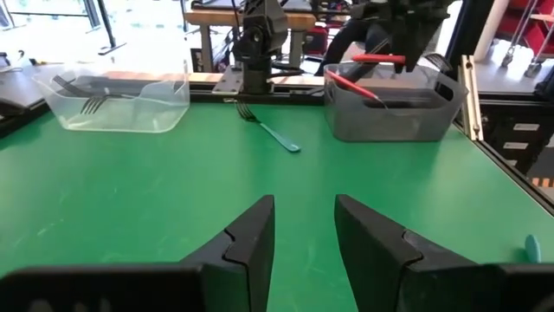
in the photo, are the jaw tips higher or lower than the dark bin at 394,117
The jaw tips are lower in the photo.

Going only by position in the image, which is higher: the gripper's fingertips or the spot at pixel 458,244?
The gripper's fingertips are higher in the image.

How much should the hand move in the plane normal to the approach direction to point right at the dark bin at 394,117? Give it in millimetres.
Go 156 millimetres right and 27 millimetres down.

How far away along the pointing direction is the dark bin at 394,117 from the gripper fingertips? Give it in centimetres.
About 30.8 centimetres, forward only.

